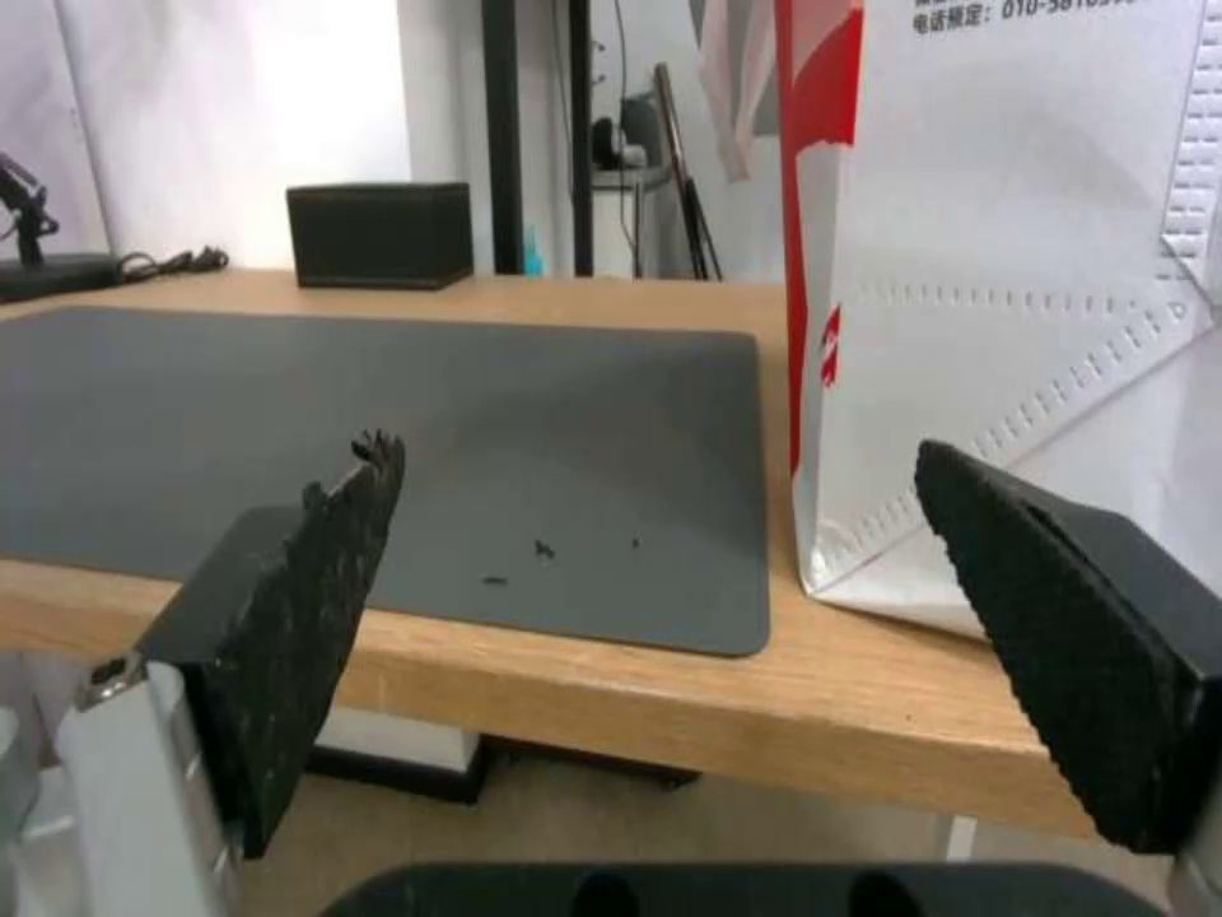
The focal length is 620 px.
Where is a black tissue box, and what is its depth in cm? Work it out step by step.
Location: (383, 237)
Endpoints: (293, 236), (471, 236)
Apparent size = 471 − 293 = 178 px
Real size ≈ 22.7 cm
Distance from the camera = focal length × real size ÷ apparent size = 620 × 22.7 ÷ 178 = 79.1 cm
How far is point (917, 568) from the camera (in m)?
0.235
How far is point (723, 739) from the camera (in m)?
0.228
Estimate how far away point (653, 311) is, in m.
0.702
